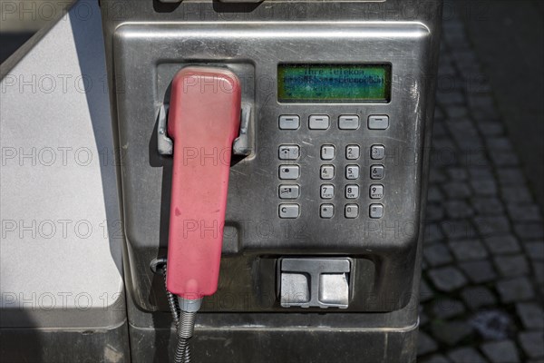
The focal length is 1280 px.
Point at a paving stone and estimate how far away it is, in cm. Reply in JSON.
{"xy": [492, 324], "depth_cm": 235.7}
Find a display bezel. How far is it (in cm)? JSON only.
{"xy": [341, 96], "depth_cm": 122.3}
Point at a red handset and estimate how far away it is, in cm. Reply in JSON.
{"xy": [199, 175], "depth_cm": 120.7}
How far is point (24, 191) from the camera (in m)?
1.361
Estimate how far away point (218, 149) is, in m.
1.203
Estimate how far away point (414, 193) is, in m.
1.255
